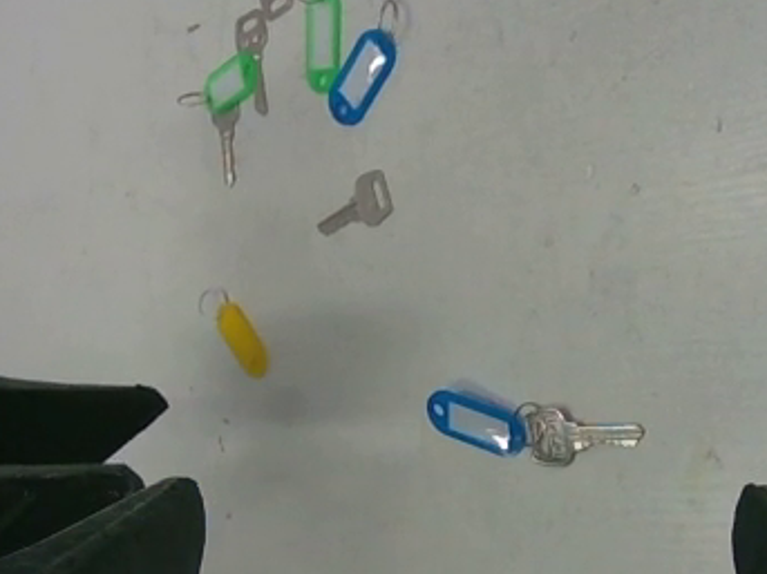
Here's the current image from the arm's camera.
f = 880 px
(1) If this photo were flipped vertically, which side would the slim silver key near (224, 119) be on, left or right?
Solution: left
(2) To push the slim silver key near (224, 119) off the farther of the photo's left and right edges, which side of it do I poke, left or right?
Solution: left
